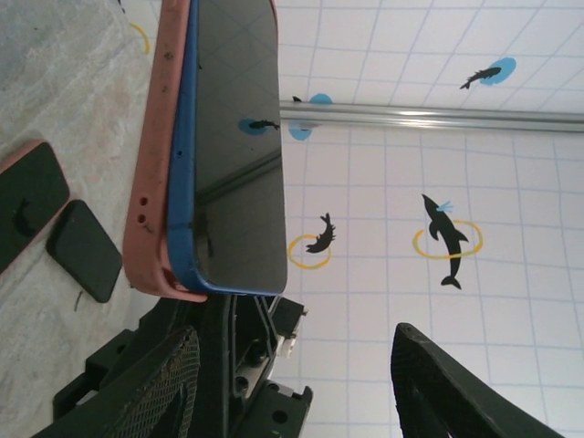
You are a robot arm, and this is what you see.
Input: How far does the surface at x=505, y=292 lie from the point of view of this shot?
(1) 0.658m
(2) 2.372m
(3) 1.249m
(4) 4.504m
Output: (1) 0.658m
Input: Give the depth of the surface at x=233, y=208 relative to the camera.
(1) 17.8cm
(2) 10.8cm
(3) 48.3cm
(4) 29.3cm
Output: (2) 10.8cm
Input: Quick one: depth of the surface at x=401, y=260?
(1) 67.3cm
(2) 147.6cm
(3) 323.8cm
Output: (1) 67.3cm
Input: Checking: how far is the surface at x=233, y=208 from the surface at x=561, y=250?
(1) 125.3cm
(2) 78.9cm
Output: (2) 78.9cm
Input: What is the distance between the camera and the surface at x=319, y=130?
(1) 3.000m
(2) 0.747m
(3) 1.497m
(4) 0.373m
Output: (2) 0.747m
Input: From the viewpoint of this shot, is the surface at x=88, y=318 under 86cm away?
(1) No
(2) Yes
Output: (2) Yes
